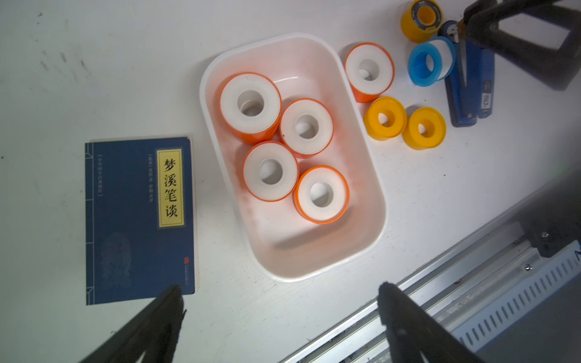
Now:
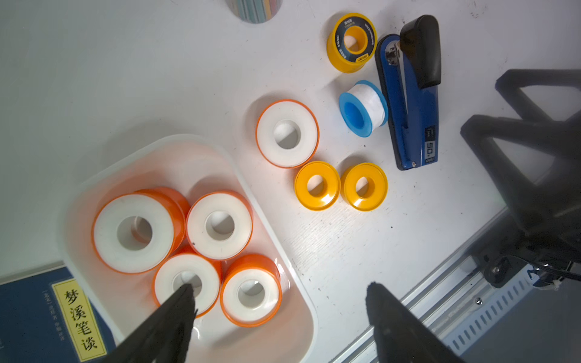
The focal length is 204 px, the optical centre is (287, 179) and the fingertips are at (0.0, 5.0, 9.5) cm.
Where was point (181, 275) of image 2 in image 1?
[265, 165]
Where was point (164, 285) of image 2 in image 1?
[251, 168]
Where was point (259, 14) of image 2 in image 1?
out of view
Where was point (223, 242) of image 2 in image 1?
[308, 140]
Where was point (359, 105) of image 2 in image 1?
[433, 51]
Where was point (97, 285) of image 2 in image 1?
[216, 132]
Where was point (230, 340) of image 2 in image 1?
[290, 244]
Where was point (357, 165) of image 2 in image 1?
[421, 107]
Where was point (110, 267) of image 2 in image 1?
[227, 122]
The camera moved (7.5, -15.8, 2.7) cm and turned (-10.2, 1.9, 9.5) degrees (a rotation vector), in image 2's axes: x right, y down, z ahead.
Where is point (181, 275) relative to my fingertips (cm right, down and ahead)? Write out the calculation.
Same point in image 1: (265, 165)
Lens distortion: small
With the camera's turn undone = (265, 165) rotated by (10.2, -1.9, -9.5) degrees = (252, 132)
Parallax in y = 132 - 275 = -143 px
Pixels from centre = 132 - 179 = -47 px
Depth = (focal length * move down - pixels from centre * move ahead) / parallax = (204 * (-15.8) - (-47) * 2.7) / (-143) = (-3223.2 - (-126.9)) / (-143) = -3096.3 / (-143) = 21.7 cm
Right of the camera ~ -11.4 cm
Down from the camera ~ 9.6 cm
Offset = (right, down, depth) - fingertips = (-11.4, 9.6, 21.7) - (0.0, 5.0, 9.5) = (-11.4, 4.6, 12.2) cm
Would closing now pinch that exact spot? no
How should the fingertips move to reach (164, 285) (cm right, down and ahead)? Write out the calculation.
Same point in image 1: (251, 168)
Lens distortion: small
With the camera's turn undone = (251, 168) rotated by (10.2, -1.9, -9.5) degrees = (239, 138)
Parallax in y = 138 - 285 = -147 px
Pixels from centre = 138 - 179 = -41 px
Depth = (focal length * move down - pixels from centre * move ahead) / parallax = (204 * (-15.8) - (-41) * 2.7) / (-147) = (-3223.2 - (-110.7)) / (-147) = -3112.5 / (-147) = 21.2 cm
Right of the camera ~ -12.8 cm
Down from the camera ~ 10.4 cm
Offset = (right, down, depth) - fingertips = (-12.8, 10.4, 21.2) - (0.0, 5.0, 9.5) = (-12.8, 5.4, 11.7) cm
Would closing now pinch that exact spot? no
